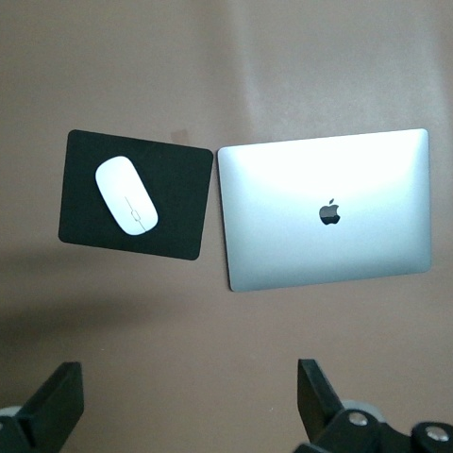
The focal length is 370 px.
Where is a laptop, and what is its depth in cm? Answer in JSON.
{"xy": [328, 209], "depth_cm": 52.9}
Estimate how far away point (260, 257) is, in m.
0.537
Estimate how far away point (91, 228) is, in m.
0.528
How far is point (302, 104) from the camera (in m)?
0.513
